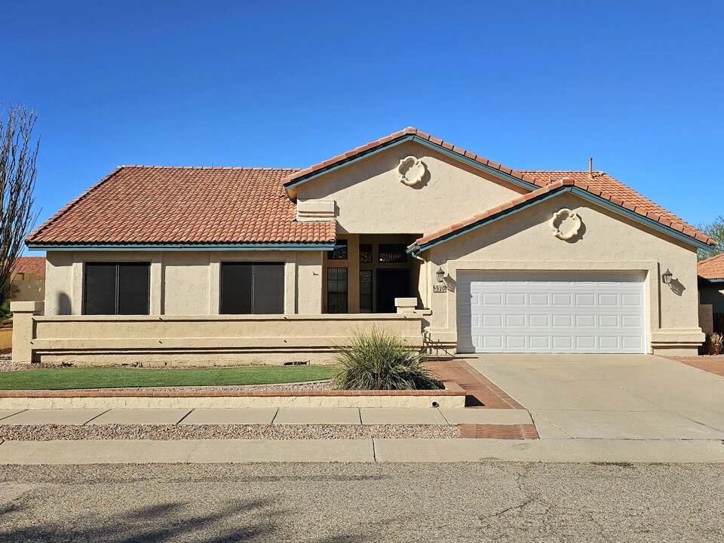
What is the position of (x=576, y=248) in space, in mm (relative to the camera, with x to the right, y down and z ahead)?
(6179, -662, 17859)

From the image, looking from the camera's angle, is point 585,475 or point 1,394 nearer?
point 585,475

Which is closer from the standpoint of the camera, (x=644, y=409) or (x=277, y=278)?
(x=644, y=409)

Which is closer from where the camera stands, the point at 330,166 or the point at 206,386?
the point at 206,386

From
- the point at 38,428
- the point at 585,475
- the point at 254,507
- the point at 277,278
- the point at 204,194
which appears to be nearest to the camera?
the point at 254,507

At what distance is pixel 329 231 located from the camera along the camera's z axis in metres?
18.7

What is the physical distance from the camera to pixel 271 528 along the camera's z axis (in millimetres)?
5605

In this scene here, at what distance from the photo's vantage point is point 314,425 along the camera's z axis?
948 centimetres

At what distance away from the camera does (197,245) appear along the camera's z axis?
1783cm

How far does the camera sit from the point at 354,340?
13.8m

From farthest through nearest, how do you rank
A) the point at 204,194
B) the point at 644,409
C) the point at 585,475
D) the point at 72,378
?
the point at 204,194 → the point at 72,378 → the point at 644,409 → the point at 585,475

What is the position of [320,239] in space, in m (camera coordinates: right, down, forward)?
(-1.21, -0.93, 18.00)

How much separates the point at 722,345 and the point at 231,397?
1529 cm

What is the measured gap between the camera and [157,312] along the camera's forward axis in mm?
18016

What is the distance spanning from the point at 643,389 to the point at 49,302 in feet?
52.2

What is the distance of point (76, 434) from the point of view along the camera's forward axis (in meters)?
9.16

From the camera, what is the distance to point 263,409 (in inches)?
420

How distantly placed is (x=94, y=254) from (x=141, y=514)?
13.7 meters

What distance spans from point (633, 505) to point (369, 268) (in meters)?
16.7

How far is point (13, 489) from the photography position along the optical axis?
6750 mm

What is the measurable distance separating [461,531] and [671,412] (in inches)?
275

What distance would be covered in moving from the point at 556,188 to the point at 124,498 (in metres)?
14.6

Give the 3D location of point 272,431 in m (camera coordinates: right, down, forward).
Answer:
(-1.34, 2.39, 9.30)
